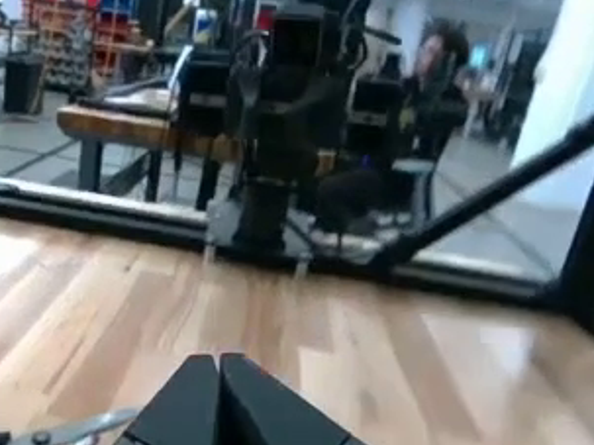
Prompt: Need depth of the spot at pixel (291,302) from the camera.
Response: That's 65.2 cm.

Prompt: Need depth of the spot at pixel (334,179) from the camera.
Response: That's 73.4 cm.

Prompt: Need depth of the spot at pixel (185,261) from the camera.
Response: That's 70.5 cm.

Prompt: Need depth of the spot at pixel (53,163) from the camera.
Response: That's 411.3 cm.

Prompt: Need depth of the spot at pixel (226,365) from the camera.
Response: That's 9.9 cm.

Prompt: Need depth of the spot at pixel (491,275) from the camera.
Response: That's 82.6 cm.

